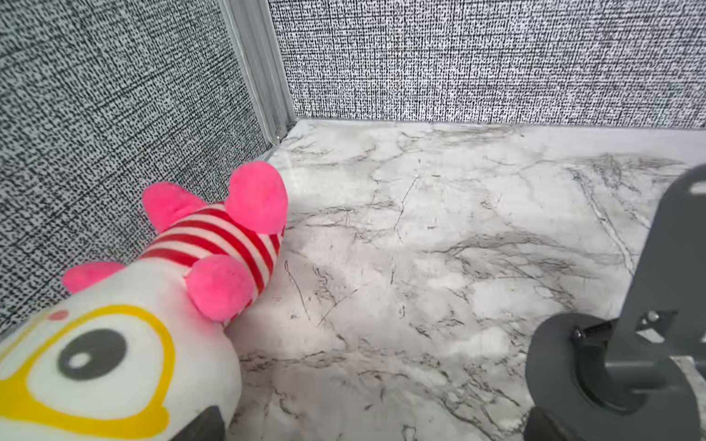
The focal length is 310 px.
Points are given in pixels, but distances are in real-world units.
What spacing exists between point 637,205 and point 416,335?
0.227m

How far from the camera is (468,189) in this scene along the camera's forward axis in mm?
298

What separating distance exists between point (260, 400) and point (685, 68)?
52.1 centimetres

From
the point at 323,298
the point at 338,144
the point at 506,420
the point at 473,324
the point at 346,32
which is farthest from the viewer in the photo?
the point at 346,32

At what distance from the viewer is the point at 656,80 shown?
0.347 metres

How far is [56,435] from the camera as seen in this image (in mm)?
110

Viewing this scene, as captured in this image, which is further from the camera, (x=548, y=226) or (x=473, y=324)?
(x=548, y=226)

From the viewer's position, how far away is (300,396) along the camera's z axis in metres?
0.180

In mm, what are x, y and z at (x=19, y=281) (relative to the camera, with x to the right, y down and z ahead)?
(-237, 42, 233)

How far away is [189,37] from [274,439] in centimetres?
38.2

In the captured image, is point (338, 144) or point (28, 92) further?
point (338, 144)

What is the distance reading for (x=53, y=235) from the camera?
0.252m

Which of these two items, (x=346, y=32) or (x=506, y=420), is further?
(x=346, y=32)

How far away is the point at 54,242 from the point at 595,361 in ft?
1.257

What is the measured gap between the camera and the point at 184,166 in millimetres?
365

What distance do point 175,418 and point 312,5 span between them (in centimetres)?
43.9

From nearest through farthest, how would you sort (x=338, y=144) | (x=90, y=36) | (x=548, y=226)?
(x=548, y=226), (x=90, y=36), (x=338, y=144)

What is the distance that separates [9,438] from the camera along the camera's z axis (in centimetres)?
10.9

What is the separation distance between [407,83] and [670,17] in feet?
0.920

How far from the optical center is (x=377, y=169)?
341mm

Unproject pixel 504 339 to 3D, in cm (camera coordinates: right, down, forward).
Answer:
(9.8, 7.2, 18.7)

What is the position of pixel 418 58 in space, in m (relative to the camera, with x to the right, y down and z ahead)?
(0.087, -0.194, 0.413)

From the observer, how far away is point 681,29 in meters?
0.319
